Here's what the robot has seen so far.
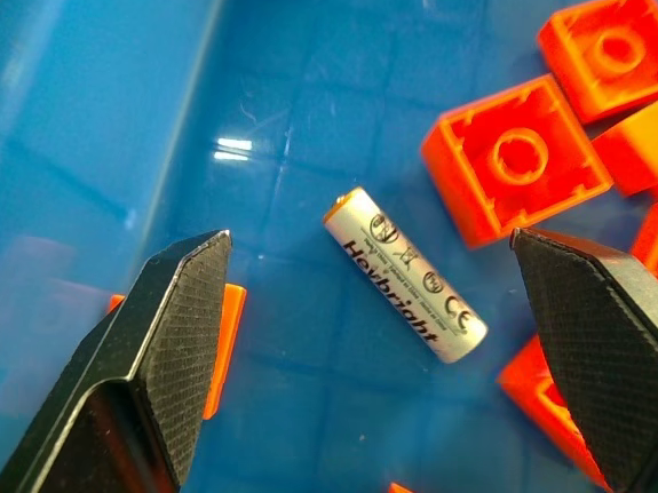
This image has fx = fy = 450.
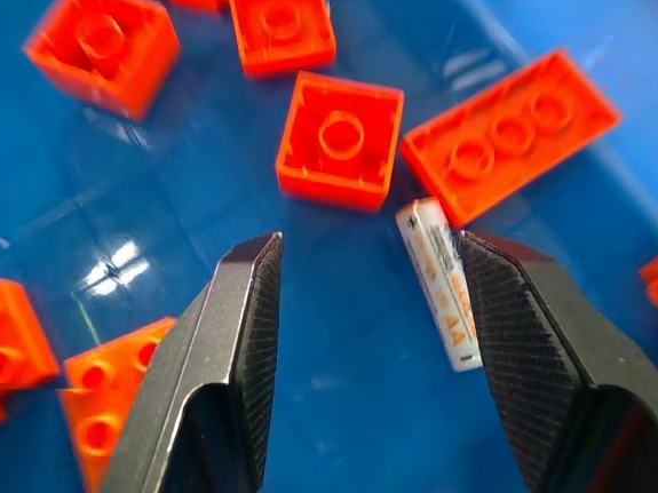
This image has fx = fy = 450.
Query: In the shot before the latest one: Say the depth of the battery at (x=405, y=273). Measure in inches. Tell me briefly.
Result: In camera coordinates, the battery at (x=405, y=273) has a depth of 4.8 inches.
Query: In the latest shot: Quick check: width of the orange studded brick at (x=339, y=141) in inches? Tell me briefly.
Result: The true width of the orange studded brick at (x=339, y=141) is 1.3 inches.
